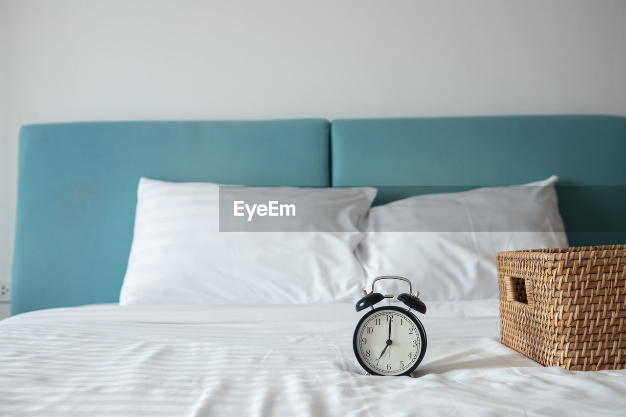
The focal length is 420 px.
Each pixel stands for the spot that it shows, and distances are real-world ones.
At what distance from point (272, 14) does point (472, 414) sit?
6.08 ft

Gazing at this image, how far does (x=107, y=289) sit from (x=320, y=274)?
89 centimetres

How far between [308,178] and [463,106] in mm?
797

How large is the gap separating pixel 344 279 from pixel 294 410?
826 millimetres

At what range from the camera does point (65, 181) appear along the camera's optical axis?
172 centimetres

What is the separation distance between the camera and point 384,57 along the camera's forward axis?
75.9 inches

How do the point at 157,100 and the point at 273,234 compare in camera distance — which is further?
the point at 157,100

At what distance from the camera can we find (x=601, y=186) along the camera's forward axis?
1.74m

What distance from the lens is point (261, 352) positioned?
2.66 feet

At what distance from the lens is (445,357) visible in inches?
30.4

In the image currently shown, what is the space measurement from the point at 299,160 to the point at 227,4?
820 millimetres

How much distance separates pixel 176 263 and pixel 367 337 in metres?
0.84

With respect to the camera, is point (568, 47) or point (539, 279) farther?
point (568, 47)

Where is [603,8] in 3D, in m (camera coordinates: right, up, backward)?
(1.33, 0.91, -1.94)

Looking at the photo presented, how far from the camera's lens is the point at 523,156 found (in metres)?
1.72

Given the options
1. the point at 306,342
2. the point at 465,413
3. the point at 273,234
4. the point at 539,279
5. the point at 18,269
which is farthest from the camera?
the point at 18,269

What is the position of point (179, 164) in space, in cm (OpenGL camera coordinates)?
(-55, 18, -174)

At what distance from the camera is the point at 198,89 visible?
191 centimetres

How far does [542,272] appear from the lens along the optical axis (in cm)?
73

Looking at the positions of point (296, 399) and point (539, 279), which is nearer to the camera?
point (296, 399)

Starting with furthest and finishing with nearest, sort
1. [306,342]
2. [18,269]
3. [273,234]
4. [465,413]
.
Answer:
1. [18,269]
2. [273,234]
3. [306,342]
4. [465,413]

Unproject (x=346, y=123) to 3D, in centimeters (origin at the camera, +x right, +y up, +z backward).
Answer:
(14, 35, -176)

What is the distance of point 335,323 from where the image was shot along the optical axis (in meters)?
1.04
